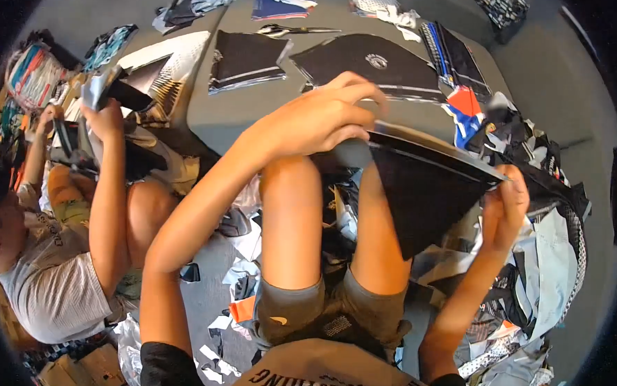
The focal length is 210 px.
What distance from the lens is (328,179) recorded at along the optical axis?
73.5 cm

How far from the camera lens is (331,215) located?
75.7 cm

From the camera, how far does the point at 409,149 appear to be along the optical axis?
0.758 ft

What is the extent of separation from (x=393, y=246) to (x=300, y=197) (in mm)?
173

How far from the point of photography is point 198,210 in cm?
21.8

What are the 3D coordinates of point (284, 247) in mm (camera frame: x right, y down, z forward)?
(-38, 85, 329)

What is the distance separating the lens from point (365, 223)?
359mm

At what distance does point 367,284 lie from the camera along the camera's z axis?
0.352m

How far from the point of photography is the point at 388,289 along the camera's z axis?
334mm

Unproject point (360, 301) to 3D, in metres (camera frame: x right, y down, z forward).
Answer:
(0.102, 0.207, 0.364)

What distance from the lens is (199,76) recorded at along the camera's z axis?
19.06 inches

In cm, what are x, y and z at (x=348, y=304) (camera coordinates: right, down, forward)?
(8.3, 22.7, 38.8)

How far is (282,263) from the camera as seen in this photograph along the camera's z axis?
0.332 m
